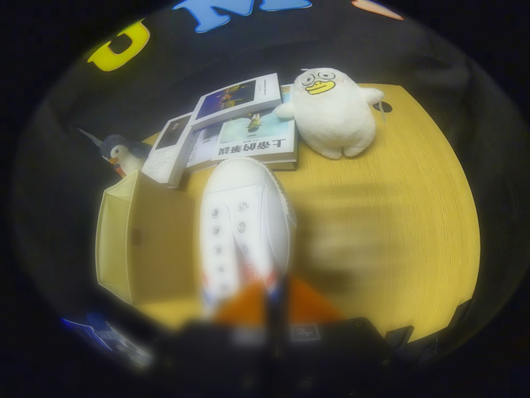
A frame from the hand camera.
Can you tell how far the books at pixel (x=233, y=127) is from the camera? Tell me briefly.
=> 0.374 m.
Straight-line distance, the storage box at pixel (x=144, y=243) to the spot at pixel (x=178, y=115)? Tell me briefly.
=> About 0.671 m, straight-line.
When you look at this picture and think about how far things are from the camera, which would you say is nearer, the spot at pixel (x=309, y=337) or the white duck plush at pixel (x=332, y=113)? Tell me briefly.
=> The spot at pixel (x=309, y=337) sits closer.
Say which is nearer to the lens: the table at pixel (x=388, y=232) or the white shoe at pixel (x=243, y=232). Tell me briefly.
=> The white shoe, I think.
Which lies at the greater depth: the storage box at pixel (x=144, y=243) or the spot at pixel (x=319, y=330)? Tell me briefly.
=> That's the storage box at pixel (x=144, y=243).
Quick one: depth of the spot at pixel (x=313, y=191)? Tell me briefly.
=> It's 0.337 m away.
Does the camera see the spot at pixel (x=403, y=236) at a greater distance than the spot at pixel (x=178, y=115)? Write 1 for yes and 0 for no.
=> 0
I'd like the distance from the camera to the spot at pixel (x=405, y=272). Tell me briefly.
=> It's roughly 0.223 m from the lens.
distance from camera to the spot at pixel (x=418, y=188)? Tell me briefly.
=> Approximately 0.261 m.
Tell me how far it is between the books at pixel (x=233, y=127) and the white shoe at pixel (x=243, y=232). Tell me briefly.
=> Roughly 0.332 m.
